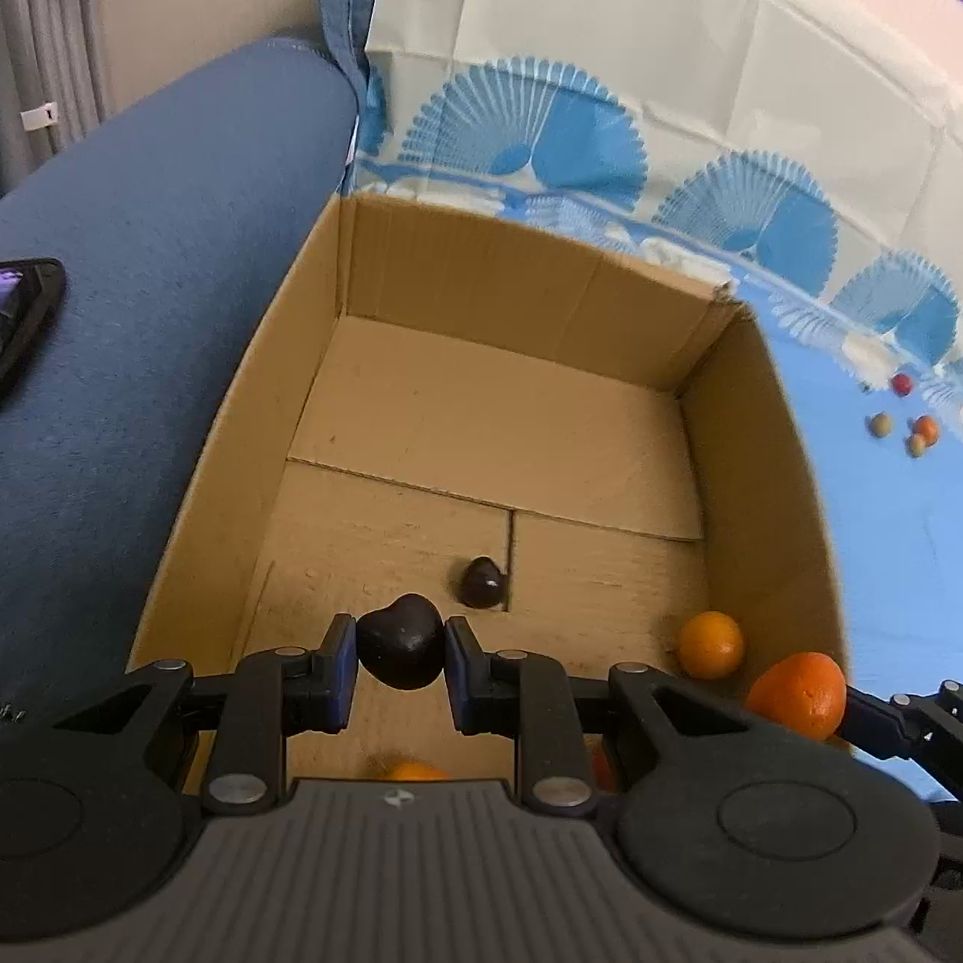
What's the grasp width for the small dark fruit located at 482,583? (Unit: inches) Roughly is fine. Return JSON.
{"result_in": 1}
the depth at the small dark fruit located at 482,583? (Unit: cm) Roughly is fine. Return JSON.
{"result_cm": 27}
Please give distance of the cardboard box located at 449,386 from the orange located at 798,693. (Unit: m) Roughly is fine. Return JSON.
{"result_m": 0.28}
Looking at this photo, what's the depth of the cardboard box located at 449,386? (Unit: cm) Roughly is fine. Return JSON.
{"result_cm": 36}
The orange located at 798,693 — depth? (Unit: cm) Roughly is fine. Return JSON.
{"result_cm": 13}
